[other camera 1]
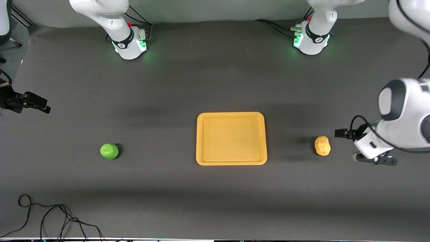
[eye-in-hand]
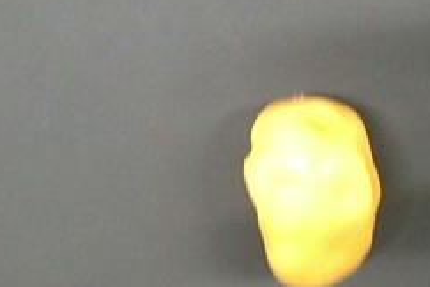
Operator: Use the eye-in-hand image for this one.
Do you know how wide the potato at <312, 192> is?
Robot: 6.1 cm.
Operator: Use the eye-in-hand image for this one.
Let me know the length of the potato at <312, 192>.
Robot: 9.0 cm.
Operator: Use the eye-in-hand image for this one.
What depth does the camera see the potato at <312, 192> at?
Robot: 30.7 cm.
